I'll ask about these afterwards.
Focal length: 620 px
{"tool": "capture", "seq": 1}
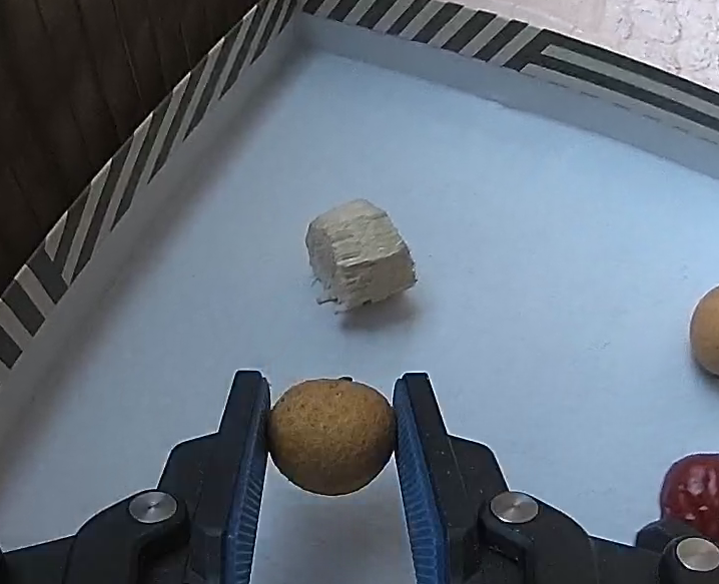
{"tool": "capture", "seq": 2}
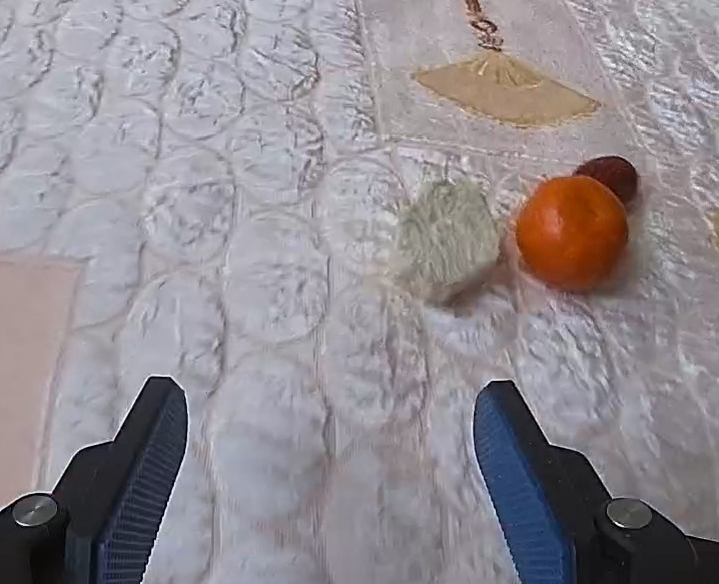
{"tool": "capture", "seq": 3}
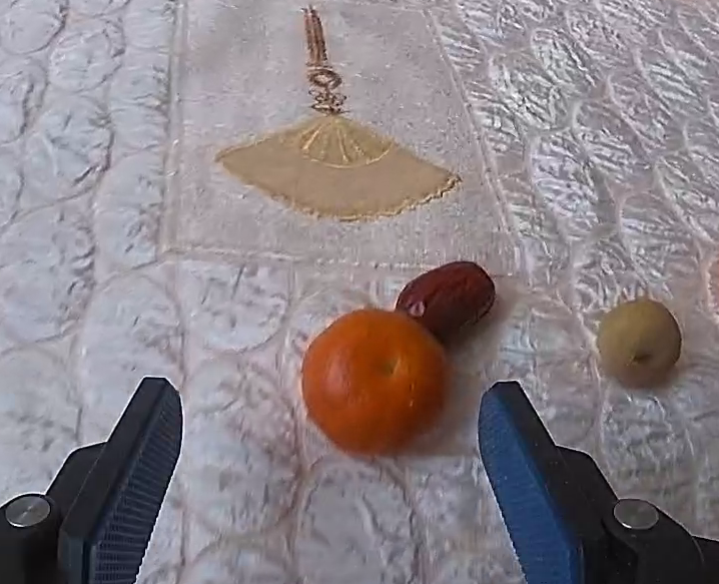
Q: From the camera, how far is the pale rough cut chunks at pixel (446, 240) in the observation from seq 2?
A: 169 millimetres
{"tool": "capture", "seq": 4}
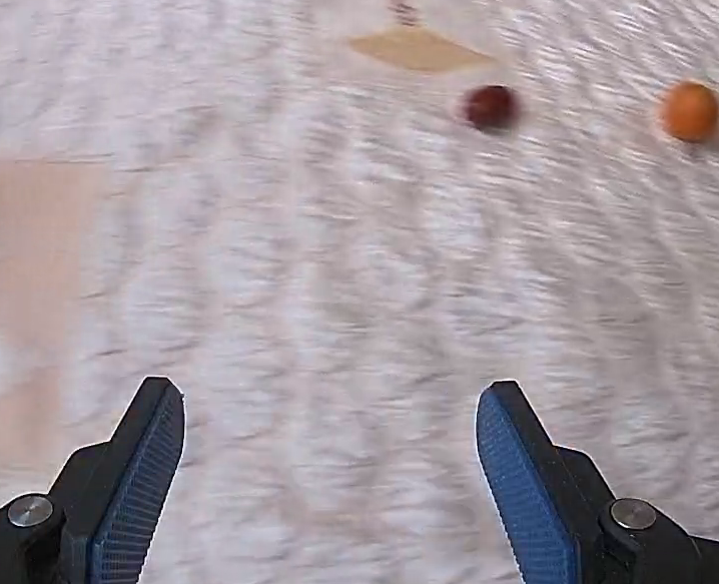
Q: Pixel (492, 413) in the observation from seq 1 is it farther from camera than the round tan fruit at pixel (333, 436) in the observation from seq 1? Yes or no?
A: yes
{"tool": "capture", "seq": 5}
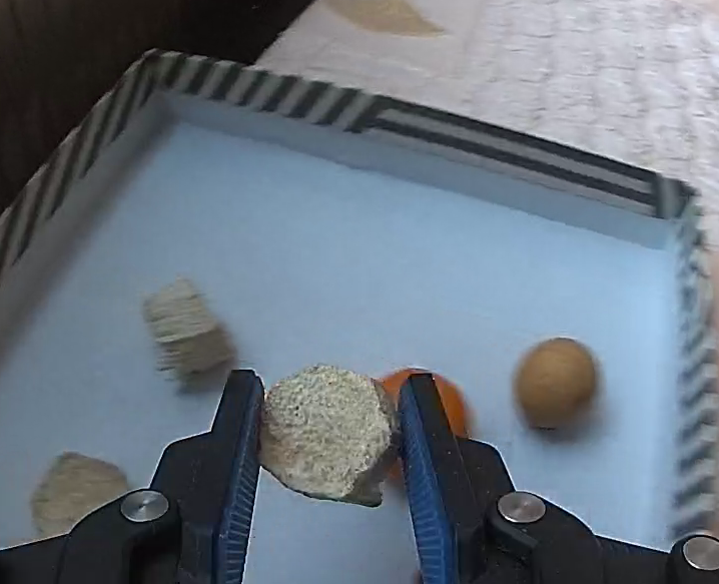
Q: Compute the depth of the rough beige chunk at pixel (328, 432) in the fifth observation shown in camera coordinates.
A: 113 millimetres
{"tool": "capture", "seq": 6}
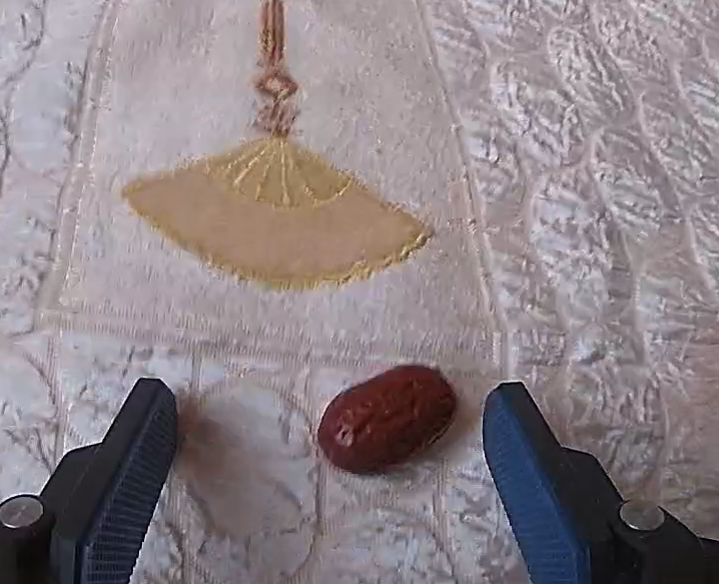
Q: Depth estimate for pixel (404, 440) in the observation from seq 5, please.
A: 114 millimetres
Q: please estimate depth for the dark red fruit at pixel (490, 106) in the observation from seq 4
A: 268 millimetres
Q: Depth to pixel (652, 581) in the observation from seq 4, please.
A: 66 millimetres
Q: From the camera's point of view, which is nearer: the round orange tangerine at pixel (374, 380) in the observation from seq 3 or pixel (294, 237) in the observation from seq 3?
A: the round orange tangerine at pixel (374, 380) in the observation from seq 3
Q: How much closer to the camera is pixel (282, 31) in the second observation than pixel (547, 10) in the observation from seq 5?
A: 108 millimetres
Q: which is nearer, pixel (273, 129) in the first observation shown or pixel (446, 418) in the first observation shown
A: pixel (446, 418) in the first observation shown
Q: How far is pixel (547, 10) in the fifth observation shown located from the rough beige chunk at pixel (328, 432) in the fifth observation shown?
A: 324 millimetres
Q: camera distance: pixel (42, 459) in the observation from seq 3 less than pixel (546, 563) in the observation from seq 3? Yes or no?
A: no
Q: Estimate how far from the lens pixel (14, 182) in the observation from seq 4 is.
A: 226 millimetres
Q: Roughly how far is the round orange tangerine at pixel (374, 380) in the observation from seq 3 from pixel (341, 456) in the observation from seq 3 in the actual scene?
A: 28 millimetres
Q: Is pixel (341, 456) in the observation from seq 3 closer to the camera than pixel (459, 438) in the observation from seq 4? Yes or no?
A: yes
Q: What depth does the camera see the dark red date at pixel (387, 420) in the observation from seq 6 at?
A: 118 millimetres
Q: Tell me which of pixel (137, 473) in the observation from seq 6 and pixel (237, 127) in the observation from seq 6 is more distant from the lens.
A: pixel (237, 127) in the observation from seq 6
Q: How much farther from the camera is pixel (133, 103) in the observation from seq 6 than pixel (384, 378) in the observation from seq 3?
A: 23 millimetres
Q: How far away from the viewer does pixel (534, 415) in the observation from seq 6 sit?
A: 108 millimetres
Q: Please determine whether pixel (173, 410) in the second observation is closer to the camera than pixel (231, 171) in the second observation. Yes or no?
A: yes
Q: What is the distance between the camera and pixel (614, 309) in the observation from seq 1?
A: 177 millimetres
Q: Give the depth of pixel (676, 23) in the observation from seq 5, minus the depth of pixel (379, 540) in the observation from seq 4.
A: 178 millimetres
